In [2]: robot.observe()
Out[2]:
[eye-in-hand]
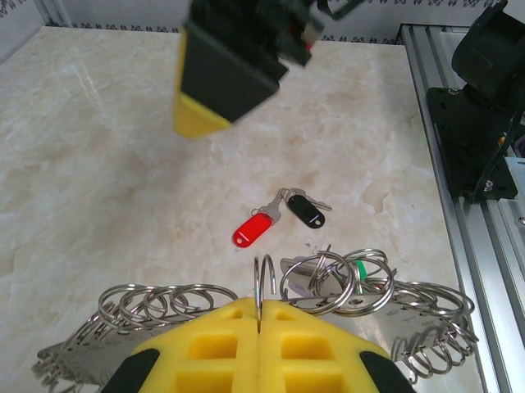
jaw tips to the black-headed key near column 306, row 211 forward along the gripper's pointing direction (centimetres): 24.4
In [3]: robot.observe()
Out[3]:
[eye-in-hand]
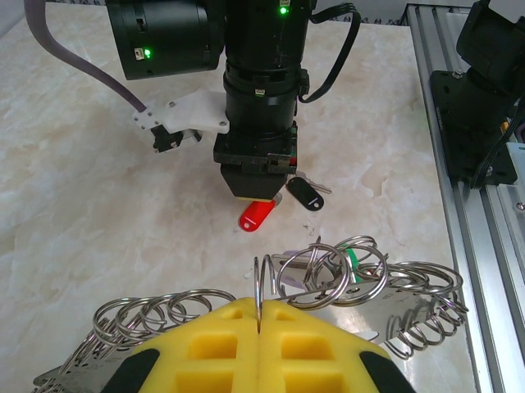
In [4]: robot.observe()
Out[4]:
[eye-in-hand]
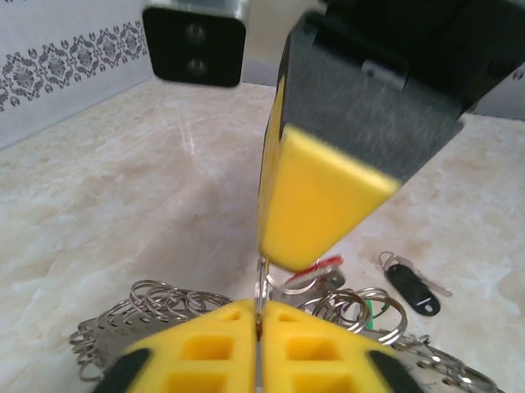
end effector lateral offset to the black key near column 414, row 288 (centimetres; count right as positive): +12.3
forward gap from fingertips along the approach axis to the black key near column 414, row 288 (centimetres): 12.8
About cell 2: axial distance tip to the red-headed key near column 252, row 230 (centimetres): 22.1
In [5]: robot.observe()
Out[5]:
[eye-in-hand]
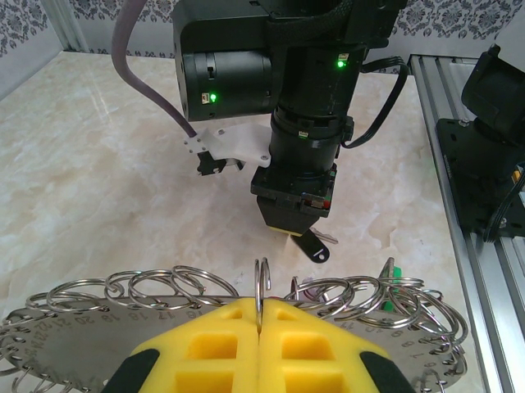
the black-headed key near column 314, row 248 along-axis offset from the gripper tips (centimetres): 21.3
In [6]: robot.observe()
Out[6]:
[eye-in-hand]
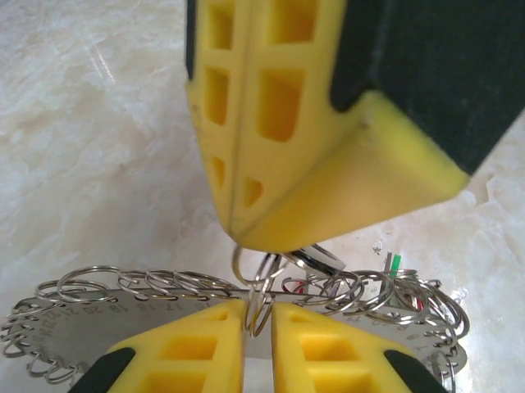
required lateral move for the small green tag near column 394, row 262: right
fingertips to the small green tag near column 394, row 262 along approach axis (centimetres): 10.5
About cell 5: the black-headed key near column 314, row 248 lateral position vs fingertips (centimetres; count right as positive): +5.8
